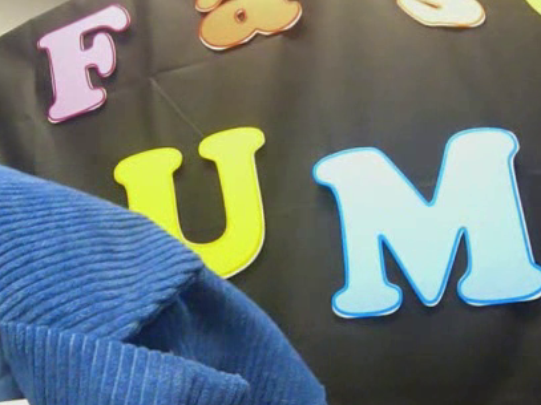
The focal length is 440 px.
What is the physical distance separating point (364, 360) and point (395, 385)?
6.9cm

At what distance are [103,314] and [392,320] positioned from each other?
59.3 centimetres

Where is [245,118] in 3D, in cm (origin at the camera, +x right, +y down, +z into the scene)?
(-3.9, -17.6, 78.2)

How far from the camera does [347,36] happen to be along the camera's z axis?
0.752m

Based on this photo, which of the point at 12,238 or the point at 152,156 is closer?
the point at 12,238

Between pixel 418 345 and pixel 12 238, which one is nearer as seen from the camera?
pixel 12 238

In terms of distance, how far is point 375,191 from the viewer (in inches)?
26.80

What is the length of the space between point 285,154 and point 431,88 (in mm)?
305

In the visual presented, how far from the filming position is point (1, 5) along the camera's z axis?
1.997 metres

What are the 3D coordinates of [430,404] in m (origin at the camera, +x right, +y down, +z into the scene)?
(0.276, 0.330, 0.573)

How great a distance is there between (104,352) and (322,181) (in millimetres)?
630

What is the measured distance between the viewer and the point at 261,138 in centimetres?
76.5

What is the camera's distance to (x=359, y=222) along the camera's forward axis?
26.65 inches

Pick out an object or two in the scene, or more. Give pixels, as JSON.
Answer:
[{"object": "jacket", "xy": [141, 361]}]

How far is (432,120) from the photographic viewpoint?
26.93 inches

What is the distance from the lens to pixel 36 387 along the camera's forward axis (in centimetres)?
9.2

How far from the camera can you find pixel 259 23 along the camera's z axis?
80.3 cm
